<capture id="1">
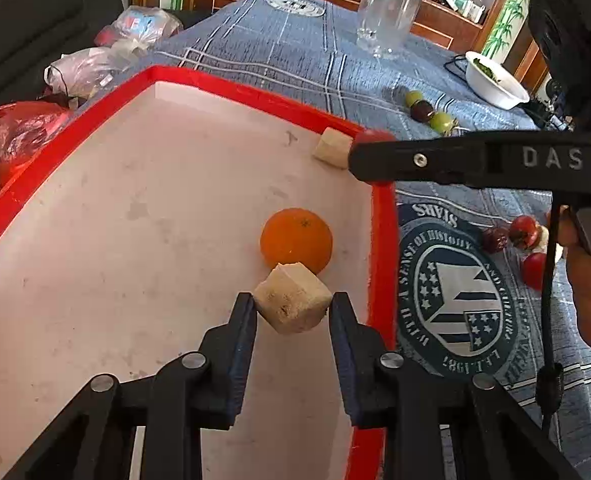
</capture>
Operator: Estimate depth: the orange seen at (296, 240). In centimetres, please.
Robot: 14.2 centimetres
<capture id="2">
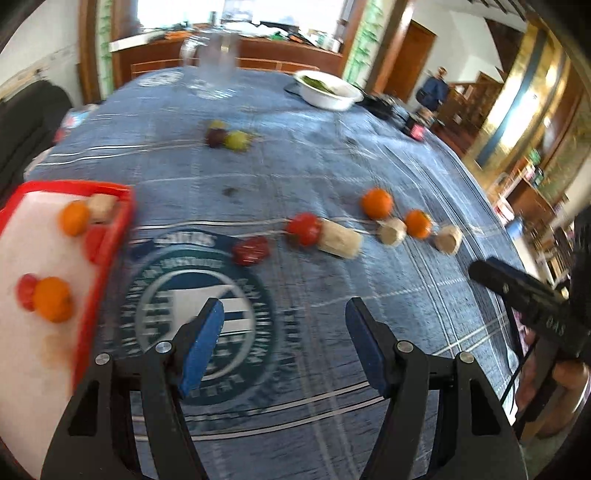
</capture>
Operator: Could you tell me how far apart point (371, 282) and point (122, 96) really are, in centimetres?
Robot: 58.6 centimetres
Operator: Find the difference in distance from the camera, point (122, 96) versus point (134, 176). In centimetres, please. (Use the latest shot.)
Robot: 12.1 centimetres
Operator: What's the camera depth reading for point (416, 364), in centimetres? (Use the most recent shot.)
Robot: 6.0 centimetres
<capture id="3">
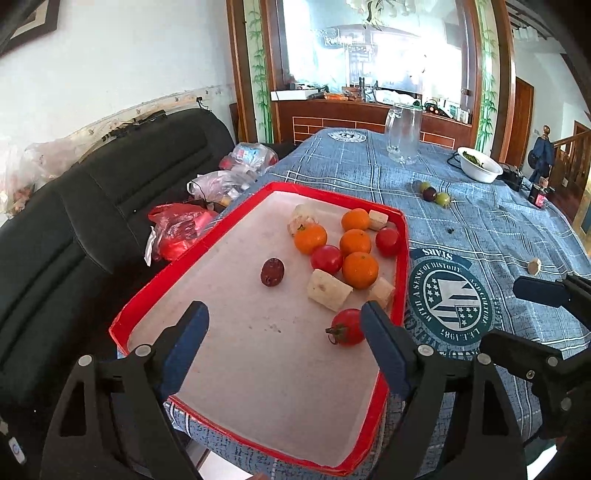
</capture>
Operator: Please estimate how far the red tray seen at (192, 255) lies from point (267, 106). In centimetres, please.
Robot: 151.2 centimetres
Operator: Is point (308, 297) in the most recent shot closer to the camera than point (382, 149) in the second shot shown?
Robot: yes
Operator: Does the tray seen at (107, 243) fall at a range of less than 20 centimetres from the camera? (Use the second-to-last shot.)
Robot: yes
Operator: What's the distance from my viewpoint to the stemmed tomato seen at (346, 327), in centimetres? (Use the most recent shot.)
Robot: 15.0 centimetres
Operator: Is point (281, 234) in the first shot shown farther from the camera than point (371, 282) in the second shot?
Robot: no
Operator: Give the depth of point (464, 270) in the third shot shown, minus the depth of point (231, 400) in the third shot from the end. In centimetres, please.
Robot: 14.6 centimetres
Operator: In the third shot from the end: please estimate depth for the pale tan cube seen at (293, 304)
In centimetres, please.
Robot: 10.7 centimetres
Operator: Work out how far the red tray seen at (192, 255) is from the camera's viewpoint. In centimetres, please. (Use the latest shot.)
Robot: 21.7 centimetres
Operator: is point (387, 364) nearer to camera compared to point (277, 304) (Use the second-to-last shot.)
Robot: yes
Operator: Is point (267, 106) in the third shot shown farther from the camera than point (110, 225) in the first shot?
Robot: yes
